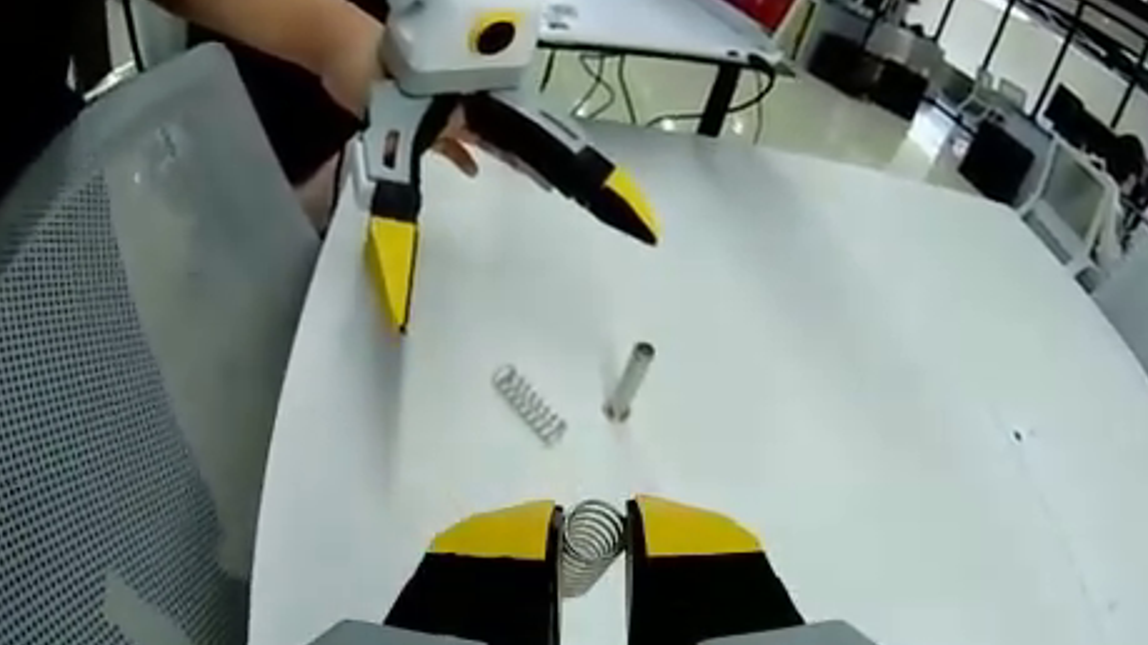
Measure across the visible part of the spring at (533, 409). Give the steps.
True size ≈ 5.4 cm
Edge pixels: (497, 369), (559, 438)
Size in the image = √((559 - 497)² + (438 - 369)²) = 93 px
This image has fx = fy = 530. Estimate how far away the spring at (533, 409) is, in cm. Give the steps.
Depth = focal length · true size / size in the image = 530 · 5.4 / 93 = 30.8 cm
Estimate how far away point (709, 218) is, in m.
0.51
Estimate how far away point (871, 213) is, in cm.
61.6
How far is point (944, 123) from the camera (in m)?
4.30
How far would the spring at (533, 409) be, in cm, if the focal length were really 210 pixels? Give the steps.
Depth = focal length · true size / size in the image = 210 · 5.4 / 93 = 12.2 cm
